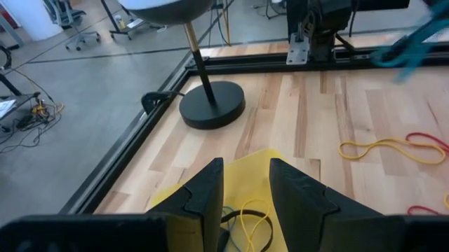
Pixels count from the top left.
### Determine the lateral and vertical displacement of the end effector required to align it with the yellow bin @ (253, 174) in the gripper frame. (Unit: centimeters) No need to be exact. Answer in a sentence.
The in-plane displacement from the gripper axis to the yellow bin @ (253, 174) amounts to 3 centimeters to the right and 13 centimeters down.

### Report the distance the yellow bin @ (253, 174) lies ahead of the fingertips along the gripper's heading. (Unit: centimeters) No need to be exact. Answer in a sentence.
In the pointing direction, the distance still to close between the jaws and the yellow bin @ (253, 174) is 21 centimeters.

